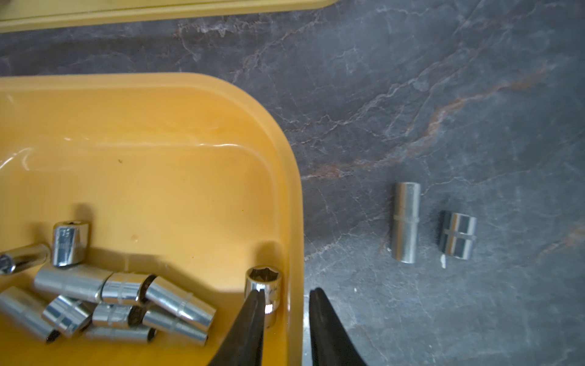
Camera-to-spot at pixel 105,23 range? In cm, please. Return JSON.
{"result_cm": 15}

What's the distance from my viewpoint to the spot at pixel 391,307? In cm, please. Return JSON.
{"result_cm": 14}

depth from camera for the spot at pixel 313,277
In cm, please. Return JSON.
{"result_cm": 15}

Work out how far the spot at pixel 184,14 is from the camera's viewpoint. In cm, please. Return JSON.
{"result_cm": 15}

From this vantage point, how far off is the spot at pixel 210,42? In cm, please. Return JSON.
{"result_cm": 15}

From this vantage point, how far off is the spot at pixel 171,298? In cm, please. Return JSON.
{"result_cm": 14}

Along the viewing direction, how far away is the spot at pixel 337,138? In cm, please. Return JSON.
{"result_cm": 14}

